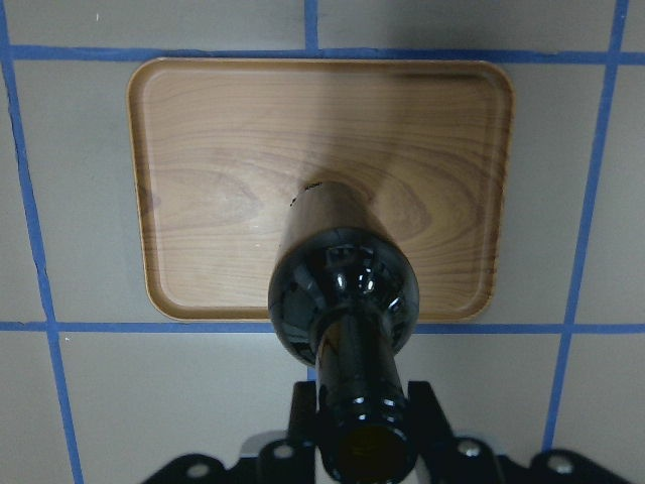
### Estimate the real-world distance between the spot at x=463, y=412 and the spot at x=83, y=445. Reply in plain English.
Straight-line distance, the spot at x=463, y=412 to the spot at x=83, y=445: 385 mm.

### Is distance camera to the spot at x=458, y=432 smaller than 900 mm? True or false?
True.

### Distance from camera to the spot at x=377, y=256: does it exceed 90 mm? True or false?
True.

### Please give distance of the spot at x=128, y=92 from the spot at x=377, y=256. Reply in plain English.
The estimated distance from the spot at x=377, y=256 to the spot at x=128, y=92 is 270 mm.

